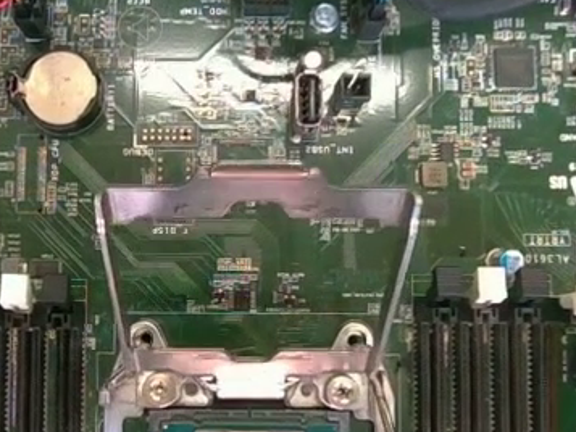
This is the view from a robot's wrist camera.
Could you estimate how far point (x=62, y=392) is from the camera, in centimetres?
approximately 15.9 cm
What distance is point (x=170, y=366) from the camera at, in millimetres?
approximately 162 mm
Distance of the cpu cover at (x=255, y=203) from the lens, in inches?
approximately 6.8 in
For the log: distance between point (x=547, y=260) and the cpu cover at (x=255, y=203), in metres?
approximately 0.079 m
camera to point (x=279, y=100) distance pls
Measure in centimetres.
approximately 17.6 cm
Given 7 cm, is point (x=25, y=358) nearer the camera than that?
no
